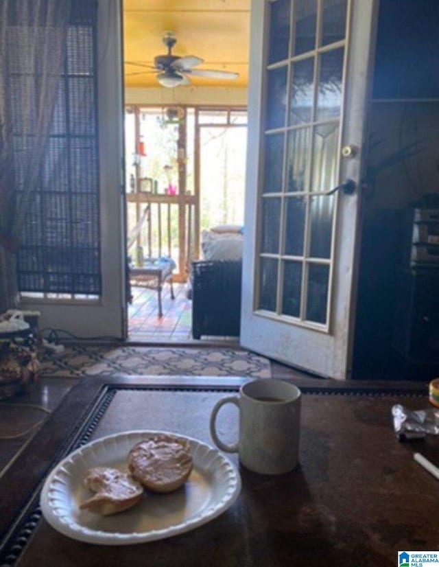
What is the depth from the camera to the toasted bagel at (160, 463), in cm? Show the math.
Edge pixels: (128, 463), (192, 463)
True span across the line of sight: about 8.9 cm
Apparent span = 192 - 128 = 64 px
Focal length: about 460 px
Depth = focal length * true span / apparent span = 460 * 8.9 / 64 = 64.0 cm
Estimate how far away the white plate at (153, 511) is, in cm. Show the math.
Edge pixels: (40, 500), (240, 475)
True span across the line of sight: about 25.7 cm
Apparent span = sqrt((240 - 40)^2 + (500 - 475)^2) = 202 px
Depth = focal length * true span / apparent span = 460 * 25.7 / 202 = 58.5 cm
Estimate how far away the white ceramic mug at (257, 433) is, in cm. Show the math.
Edge pixels: (261, 378), (261, 474)
True span across the line of sight: about 13.6 cm
Apparent span = 474 - 378 = 96 px
Depth = focal length * true span / apparent span = 460 * 13.6 / 96 = 65.2 cm
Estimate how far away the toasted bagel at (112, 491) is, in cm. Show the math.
Edge pixels: (85, 487), (142, 487)
True span across the line of sight: about 7.3 cm
Apparent span = 142 - 85 = 57 px
Depth = focal length * true span / apparent span = 460 * 7.3 / 57 = 58.9 cm
